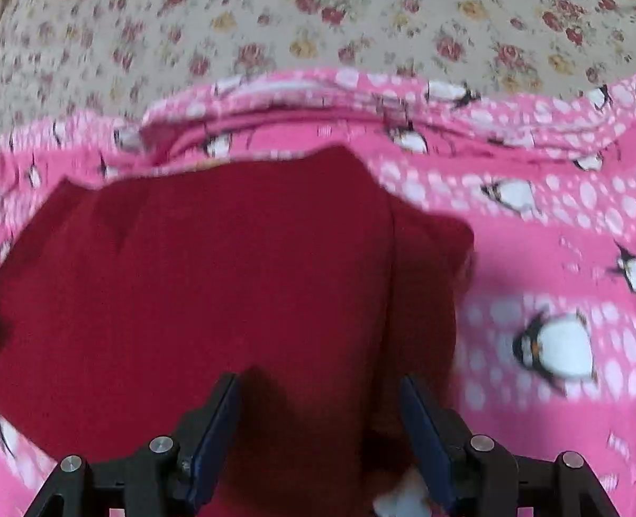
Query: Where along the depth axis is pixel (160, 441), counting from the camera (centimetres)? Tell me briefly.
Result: The camera sees pixel (160, 441) at a depth of 6.8 centimetres.
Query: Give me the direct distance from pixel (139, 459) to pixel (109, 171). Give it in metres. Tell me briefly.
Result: A straight line from pixel (139, 459) to pixel (109, 171) would be 0.423 metres long.
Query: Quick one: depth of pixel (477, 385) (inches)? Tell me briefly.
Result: The camera is separated from pixel (477, 385) by 5.4 inches.
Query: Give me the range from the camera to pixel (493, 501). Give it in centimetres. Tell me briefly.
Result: From the viewpoint of this photo, pixel (493, 501) is 4.7 centimetres away.
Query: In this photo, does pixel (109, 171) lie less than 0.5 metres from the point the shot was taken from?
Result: Yes
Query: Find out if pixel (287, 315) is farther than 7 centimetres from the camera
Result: Yes
